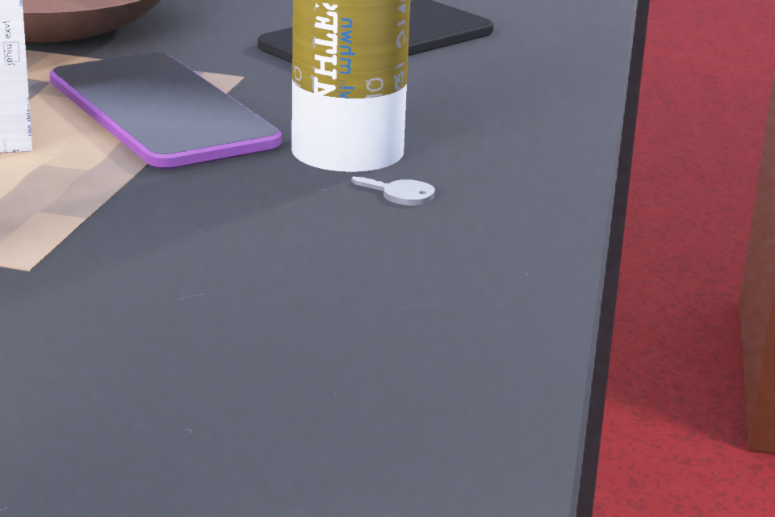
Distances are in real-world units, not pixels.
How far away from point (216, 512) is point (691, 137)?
9.242 feet

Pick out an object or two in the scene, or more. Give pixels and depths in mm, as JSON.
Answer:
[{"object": "key", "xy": [400, 190], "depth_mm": 773}]

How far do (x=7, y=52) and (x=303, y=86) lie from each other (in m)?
0.15

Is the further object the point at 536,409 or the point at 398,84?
the point at 398,84

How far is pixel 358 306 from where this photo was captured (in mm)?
665

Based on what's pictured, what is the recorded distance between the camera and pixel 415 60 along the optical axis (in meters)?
0.97

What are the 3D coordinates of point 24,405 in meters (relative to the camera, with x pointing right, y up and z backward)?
(-0.137, -0.055, -0.582)

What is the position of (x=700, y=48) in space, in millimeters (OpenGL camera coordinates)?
(768, 516, -3798)

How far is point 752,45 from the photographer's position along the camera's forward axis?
12.569 feet

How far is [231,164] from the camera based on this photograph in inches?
31.68

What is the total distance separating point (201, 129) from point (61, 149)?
7.4 centimetres

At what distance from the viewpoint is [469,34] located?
3.306 feet

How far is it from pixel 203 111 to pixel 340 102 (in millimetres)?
99

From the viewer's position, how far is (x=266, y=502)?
530 mm

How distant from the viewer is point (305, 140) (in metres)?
0.80

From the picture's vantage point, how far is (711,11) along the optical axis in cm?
408.9

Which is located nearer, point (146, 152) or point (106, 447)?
point (106, 447)

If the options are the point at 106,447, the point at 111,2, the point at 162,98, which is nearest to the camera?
the point at 106,447
